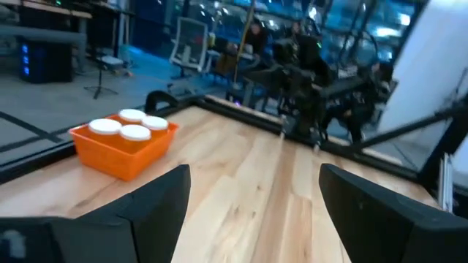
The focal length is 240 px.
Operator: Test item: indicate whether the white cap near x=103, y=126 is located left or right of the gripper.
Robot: That's left.
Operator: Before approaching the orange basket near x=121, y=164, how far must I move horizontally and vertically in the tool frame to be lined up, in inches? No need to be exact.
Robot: It's 7in left and 4in down in the gripper's frame.
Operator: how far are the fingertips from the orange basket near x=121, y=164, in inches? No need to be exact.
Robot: Close to 12in.
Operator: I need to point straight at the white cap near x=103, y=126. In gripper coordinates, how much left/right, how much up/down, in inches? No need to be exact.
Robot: In the tool frame, pointing the fingers straight at the white cap near x=103, y=126 calls for a shift of 8in left and 2in down.
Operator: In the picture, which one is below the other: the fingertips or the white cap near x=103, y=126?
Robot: The fingertips appear below the white cap near x=103, y=126 in the picture.
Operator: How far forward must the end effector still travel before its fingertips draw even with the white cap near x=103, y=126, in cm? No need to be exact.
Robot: The white cap near x=103, y=126 is 25cm ahead.
